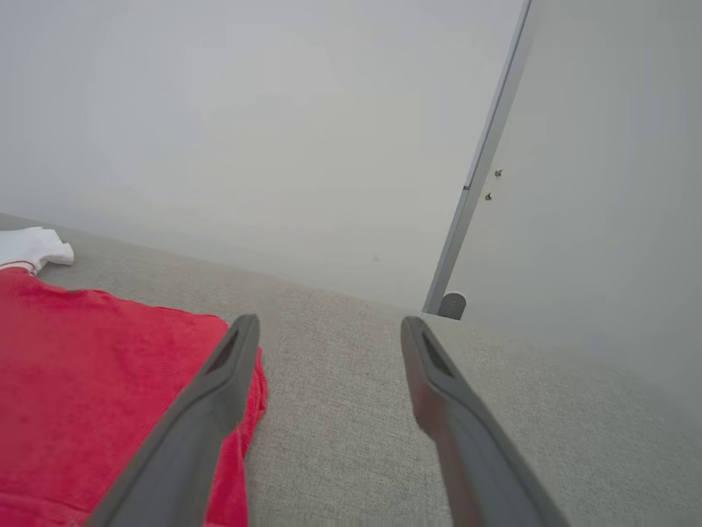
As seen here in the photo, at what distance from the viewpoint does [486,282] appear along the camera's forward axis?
1.996ft

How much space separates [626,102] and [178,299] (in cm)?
57.6

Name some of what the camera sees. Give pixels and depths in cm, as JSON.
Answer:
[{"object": "metal strip", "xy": [478, 182], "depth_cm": 52.7}]

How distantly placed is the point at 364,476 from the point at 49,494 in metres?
0.163

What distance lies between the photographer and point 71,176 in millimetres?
538

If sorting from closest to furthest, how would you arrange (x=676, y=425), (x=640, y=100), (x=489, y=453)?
(x=489, y=453) → (x=676, y=425) → (x=640, y=100)

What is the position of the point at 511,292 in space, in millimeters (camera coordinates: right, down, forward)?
(263, 48, 612)

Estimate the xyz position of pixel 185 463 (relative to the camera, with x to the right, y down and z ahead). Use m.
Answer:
(-0.030, 0.036, 0.063)

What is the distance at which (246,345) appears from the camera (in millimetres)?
92

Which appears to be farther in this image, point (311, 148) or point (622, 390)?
point (311, 148)

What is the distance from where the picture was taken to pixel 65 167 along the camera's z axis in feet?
1.746

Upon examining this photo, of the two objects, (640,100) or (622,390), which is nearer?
(622,390)

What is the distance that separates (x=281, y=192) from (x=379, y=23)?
24.8 cm

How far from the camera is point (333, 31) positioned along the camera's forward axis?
441 mm

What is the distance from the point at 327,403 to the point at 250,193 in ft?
1.215

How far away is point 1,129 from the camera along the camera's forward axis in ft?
1.681

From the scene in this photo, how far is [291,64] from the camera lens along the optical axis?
456 millimetres

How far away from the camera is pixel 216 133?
49.5cm
